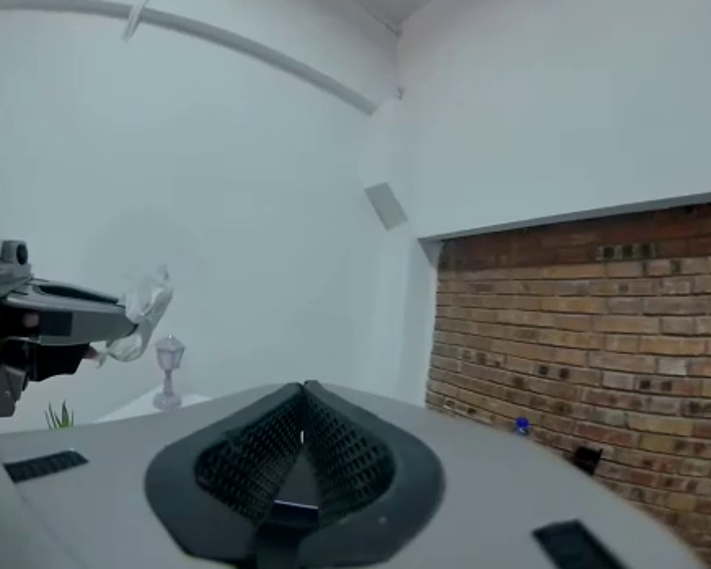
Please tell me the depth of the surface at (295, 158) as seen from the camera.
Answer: 103.3 centimetres from the camera.
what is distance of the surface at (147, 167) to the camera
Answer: Maybe 63.7 centimetres.
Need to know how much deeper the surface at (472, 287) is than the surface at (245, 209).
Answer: Just about 34.0 centimetres.
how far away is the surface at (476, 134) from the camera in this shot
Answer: Approximately 107.5 centimetres.
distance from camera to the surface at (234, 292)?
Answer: Depth: 88.3 centimetres.
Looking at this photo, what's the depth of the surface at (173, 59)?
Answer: The camera is 62.1 centimetres from the surface at (173, 59).
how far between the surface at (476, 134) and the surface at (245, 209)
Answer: That's roughly 116.6 centimetres.
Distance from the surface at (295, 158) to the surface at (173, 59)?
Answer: Close to 75.6 centimetres.
